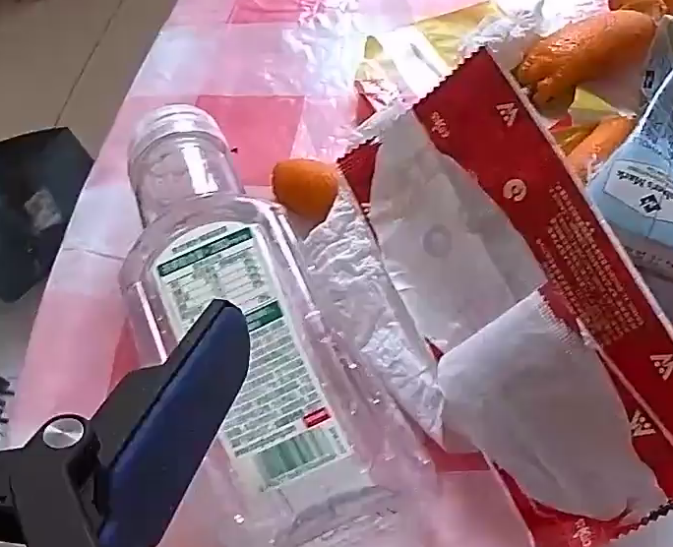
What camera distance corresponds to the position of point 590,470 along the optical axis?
0.15 meters

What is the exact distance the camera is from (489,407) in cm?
16.2

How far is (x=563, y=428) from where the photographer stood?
15.1 cm

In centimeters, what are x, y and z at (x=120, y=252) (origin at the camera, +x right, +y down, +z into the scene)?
(-8.8, -0.5, 23.6)

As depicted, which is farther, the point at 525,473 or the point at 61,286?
the point at 61,286

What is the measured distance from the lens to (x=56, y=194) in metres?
0.82

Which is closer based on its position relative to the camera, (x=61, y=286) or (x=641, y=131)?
(x=641, y=131)

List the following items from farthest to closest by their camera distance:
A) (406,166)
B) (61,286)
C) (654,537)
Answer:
1. (61,286)
2. (406,166)
3. (654,537)

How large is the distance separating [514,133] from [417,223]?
0.136 feet

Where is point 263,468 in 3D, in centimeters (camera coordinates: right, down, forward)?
(-1.8, 4.3, 12.9)

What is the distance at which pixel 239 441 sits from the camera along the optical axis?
133mm

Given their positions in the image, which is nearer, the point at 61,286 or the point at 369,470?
the point at 369,470

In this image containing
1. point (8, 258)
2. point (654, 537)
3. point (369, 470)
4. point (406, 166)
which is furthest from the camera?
point (8, 258)

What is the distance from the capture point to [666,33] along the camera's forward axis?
0.20 m

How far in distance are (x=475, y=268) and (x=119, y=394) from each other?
0.12 meters

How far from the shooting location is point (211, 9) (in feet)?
1.04

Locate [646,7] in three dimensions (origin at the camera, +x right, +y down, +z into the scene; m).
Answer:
(0.155, -0.132, 0.255)

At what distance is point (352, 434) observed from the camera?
0.429 ft

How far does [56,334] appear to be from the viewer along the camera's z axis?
21.9 cm

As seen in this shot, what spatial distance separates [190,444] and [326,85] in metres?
0.21

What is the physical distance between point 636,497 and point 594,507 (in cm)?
1.1

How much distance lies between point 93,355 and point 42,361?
0.02 meters

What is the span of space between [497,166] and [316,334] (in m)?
0.08
